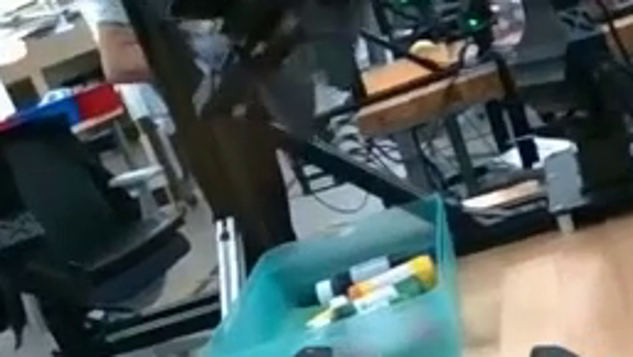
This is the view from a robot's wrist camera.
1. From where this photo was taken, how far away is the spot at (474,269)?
72.1 cm.
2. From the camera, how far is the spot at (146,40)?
78.8 cm.
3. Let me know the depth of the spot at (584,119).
73.0 cm.
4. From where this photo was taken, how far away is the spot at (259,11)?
53.2 cm.
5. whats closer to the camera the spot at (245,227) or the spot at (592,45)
The spot at (592,45).
